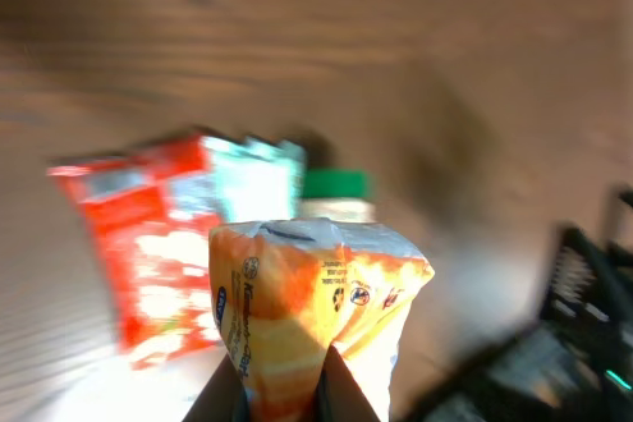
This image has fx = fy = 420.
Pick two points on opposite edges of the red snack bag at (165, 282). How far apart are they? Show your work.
Physical size: about 15.8 cm
Edge pixels: (126, 156), (187, 352)
Size in the image = sqrt((187 - 126)^2 + (352 - 156)^2) = 205 px
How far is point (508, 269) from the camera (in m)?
0.565
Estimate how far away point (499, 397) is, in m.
0.466
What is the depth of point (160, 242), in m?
0.297
